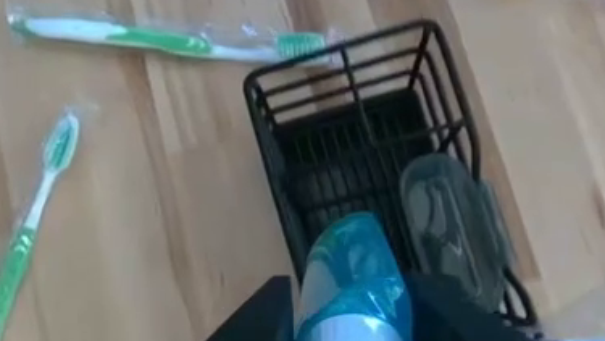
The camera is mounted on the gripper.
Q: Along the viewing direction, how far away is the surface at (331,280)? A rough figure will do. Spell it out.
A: one hundred eight millimetres
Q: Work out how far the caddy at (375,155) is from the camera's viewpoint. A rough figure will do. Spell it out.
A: two hundred seventy-six millimetres
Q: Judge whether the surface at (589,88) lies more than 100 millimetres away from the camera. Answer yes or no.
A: yes
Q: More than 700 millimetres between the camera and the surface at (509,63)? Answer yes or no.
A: no
